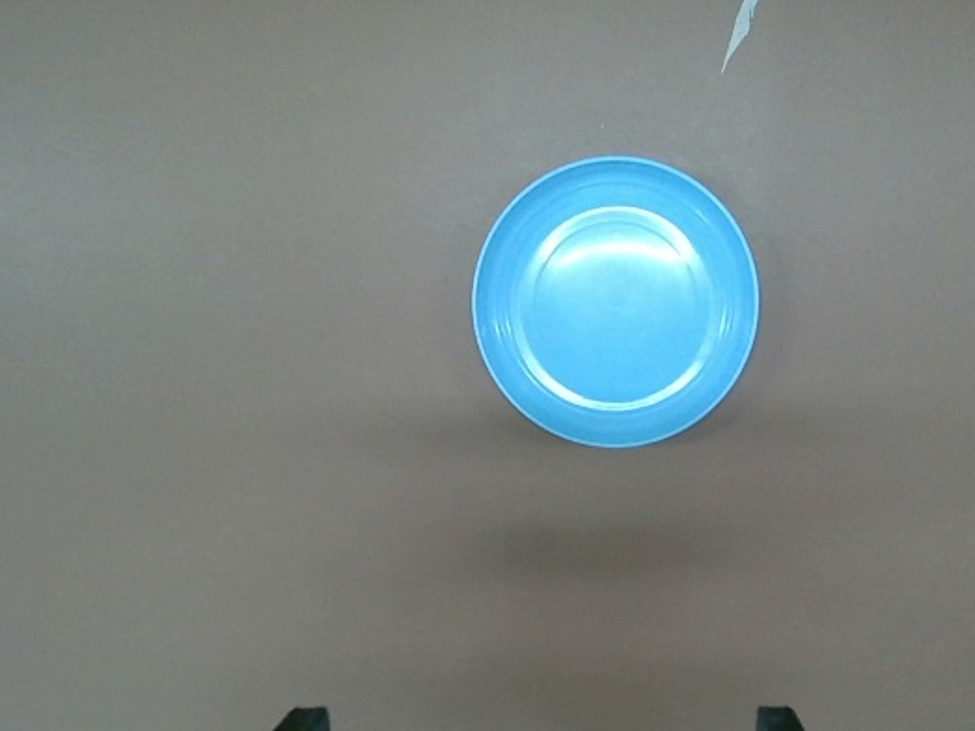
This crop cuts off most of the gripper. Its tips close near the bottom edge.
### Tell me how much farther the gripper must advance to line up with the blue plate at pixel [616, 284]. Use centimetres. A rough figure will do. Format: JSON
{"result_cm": 36}

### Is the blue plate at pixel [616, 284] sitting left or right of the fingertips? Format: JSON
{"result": "right"}

